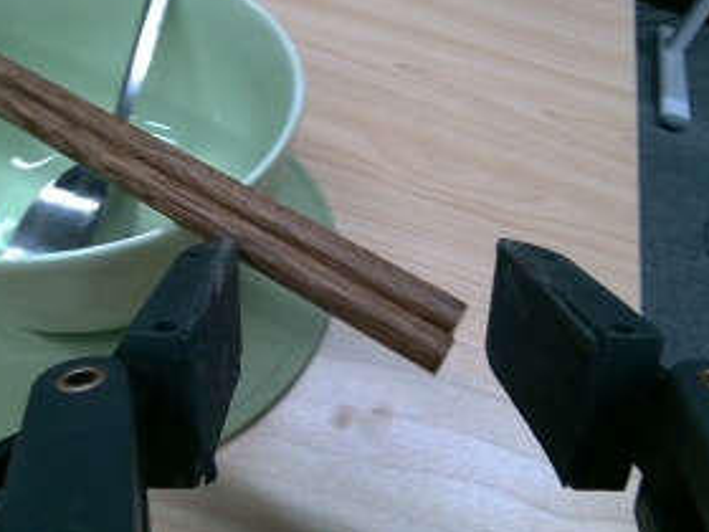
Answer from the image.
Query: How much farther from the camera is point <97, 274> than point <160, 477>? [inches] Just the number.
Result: 1.3
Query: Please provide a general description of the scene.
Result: The two dark jaws of a gripper reach over a light table with a wood-grain surface. On the left, a pair of brown sticks resembling chopsticks lies across a green bowl that holds a shiny spoon, and the bowl rests on a green plate. A dark grey area is visible beyond the edge of the table at the right.
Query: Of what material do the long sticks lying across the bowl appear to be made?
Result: They appear to be made of wood.
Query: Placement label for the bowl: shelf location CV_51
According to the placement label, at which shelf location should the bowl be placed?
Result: Shelf location CV_51
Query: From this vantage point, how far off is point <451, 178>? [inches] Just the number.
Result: 9.2
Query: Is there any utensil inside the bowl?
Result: Yes, there is a utensil inside the bowl.
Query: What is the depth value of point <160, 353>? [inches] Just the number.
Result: 2.7
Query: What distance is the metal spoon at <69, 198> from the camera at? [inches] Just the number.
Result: 6.2
